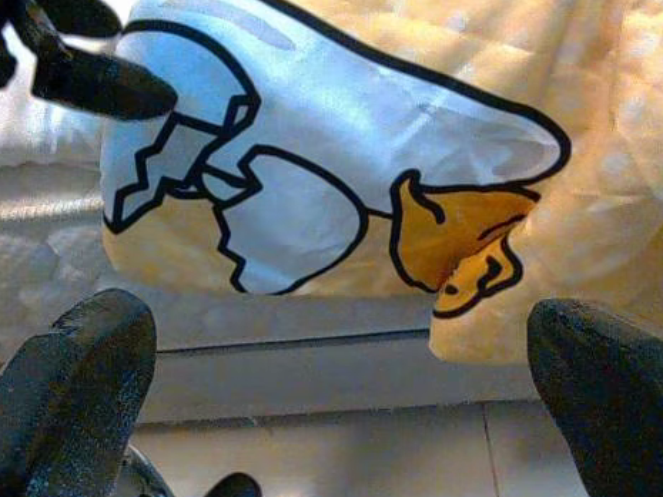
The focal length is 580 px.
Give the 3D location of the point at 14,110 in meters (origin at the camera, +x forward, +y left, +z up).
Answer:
(0.350, 0.197, 0.086)

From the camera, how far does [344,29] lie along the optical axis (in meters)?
0.290

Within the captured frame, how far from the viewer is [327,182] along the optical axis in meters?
0.335

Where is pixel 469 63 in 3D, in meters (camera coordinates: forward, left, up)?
(0.290, -0.068, 0.091)

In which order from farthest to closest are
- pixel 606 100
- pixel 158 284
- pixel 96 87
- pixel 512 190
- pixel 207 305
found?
1. pixel 207 305
2. pixel 158 284
3. pixel 512 190
4. pixel 606 100
5. pixel 96 87

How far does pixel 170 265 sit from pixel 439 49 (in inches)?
8.25

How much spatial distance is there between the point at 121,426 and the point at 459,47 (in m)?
0.256

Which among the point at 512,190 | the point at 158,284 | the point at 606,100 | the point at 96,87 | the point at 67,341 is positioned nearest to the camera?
the point at 67,341

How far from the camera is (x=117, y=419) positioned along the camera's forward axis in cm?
8.4

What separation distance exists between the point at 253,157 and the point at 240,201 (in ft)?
0.104

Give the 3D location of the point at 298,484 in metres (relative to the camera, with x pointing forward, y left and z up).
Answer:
(0.746, 0.043, -0.310)

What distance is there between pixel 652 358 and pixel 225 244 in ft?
1.026

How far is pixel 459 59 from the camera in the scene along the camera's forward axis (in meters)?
0.290

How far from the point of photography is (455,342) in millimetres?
385

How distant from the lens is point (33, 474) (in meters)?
0.058

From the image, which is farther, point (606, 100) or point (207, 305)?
point (207, 305)

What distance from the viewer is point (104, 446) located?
7.8cm

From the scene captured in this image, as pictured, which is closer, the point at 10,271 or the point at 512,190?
the point at 512,190

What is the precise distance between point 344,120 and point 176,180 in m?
0.106

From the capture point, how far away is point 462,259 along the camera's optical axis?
37.9 cm

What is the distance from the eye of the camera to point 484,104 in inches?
11.79

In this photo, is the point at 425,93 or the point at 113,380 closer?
the point at 113,380

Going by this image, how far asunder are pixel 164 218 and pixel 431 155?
0.535 ft
